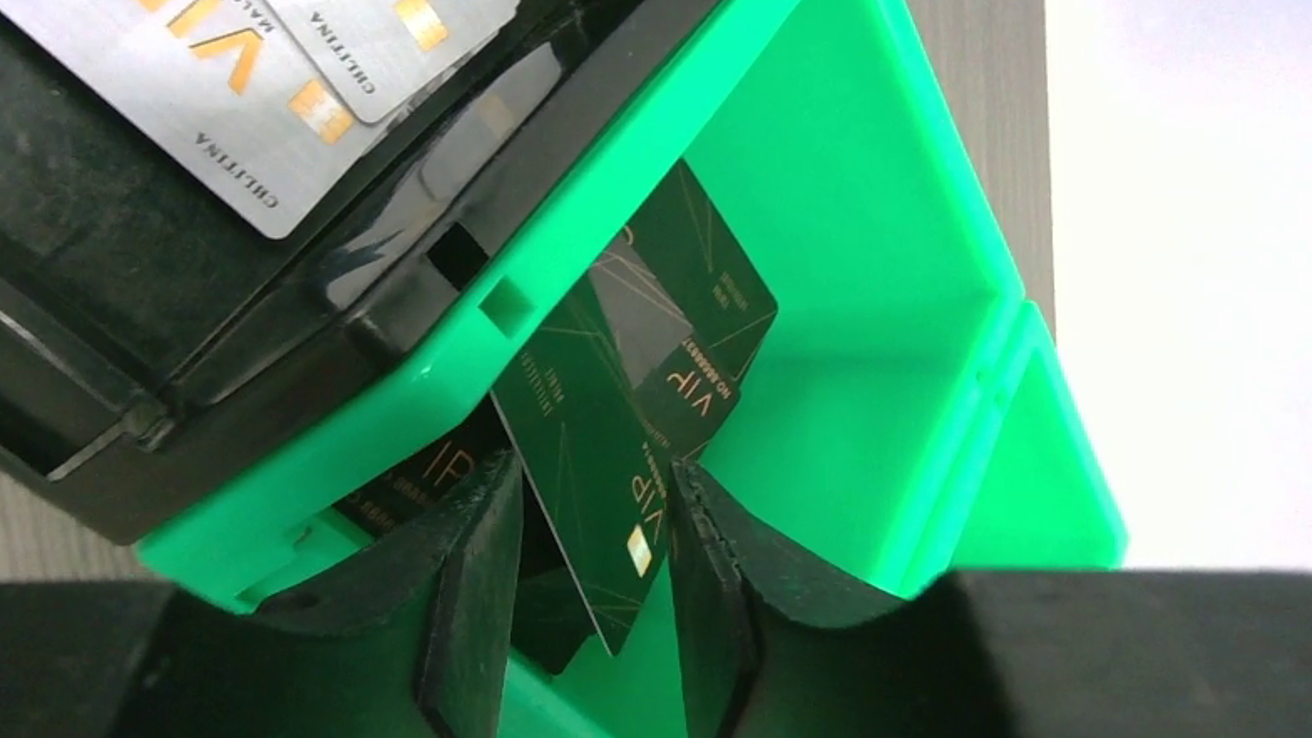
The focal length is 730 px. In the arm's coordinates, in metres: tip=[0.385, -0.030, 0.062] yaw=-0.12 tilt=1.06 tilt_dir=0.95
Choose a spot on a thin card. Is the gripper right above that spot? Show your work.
Thin card: pixel (186, 52)
Going straight down, the gripper lands at: (552, 472)
Gap right in the image ≈ -0.068 m
Gap up in the image ≈ 0.079 m
Image right, in the arm's axes = (cos(yaw), sin(yaw)) = (cos(-0.12), sin(-0.12)) = (0.993, -0.120)
Image up, in the arm's axes = (-sin(yaw), cos(yaw)) = (0.120, 0.993)
Move = gap right × image right + gap up × image up = -0.068 × (0.993, -0.120) + 0.079 × (0.120, 0.993) = (-0.058, 0.087) m
Goal = tip + move = (0.385, -0.030) + (-0.058, 0.087) = (0.327, 0.057) m
Length of the move = √((-0.058)² + 0.087²) = 0.105 m
Lined up (within 0.02 m)? 0.105 ≥ 0.02, so no
